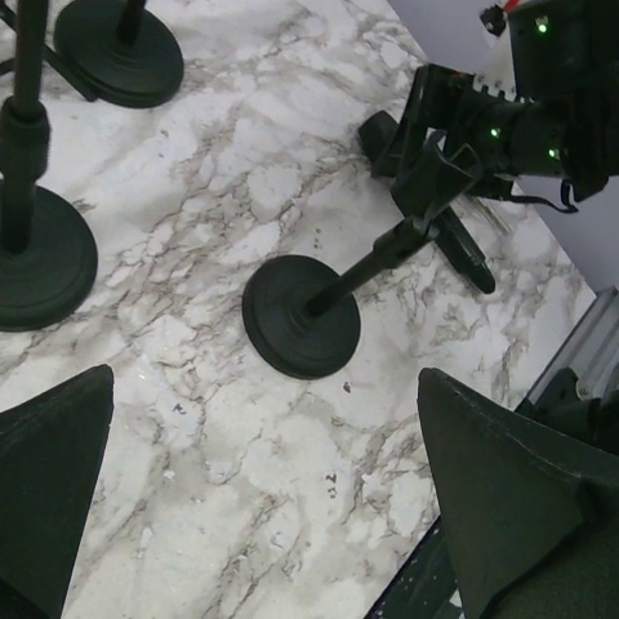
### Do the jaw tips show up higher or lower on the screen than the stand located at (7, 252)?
lower

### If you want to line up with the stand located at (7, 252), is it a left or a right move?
left

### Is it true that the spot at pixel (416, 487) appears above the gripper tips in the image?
no

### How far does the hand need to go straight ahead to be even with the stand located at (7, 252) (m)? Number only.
0.16

